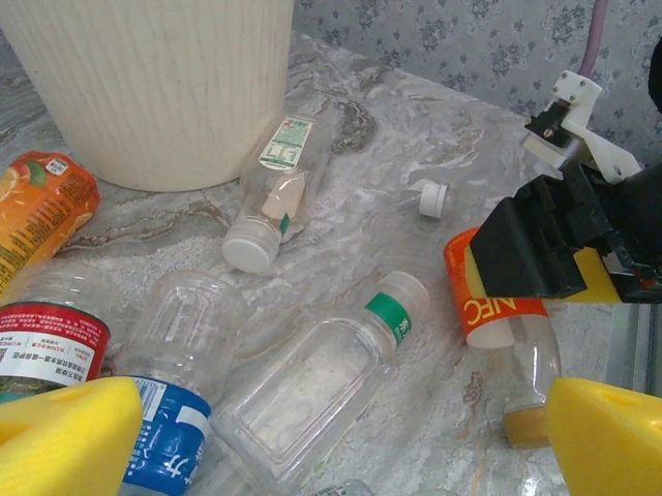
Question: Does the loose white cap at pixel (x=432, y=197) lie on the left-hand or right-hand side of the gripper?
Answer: right

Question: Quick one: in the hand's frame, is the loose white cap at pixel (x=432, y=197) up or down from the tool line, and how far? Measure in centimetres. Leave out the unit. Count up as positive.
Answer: -4.6

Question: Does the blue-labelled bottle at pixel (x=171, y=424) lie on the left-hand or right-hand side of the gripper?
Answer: left

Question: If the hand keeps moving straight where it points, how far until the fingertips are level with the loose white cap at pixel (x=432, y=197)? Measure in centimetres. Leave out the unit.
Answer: 28.5

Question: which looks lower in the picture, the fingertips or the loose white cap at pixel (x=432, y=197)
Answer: the fingertips

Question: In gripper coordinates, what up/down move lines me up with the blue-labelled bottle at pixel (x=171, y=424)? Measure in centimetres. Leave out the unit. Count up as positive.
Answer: -9.0

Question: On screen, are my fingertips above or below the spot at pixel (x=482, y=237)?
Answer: below

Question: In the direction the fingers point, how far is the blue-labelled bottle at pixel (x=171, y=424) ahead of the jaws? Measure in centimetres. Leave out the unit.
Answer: 7.1

